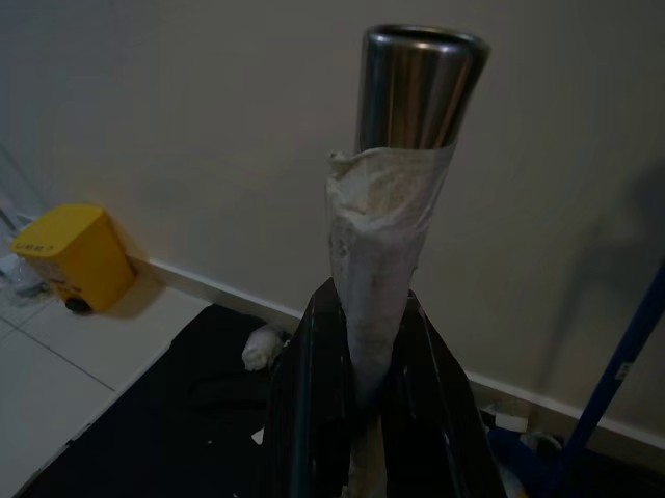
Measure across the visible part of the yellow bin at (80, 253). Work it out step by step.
Actual size ~ 20.6 cm
Opposite edges: (50, 284), (110, 224)
Size in the image = sqrt((110 - 50)**2 + (284 - 224)**2) = 85 px
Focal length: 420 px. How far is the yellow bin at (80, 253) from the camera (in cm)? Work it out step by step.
Distance from the camera = focal length * actual size / size in the image = 420 * 20.6 / 85 = 101.8 cm
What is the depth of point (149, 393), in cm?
87.4
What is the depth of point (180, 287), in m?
1.09
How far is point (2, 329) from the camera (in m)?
1.05
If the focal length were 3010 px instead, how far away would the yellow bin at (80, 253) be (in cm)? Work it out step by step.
Distance from the camera = focal length * actual size / size in the image = 3010 * 20.6 / 85 = 729.5 cm
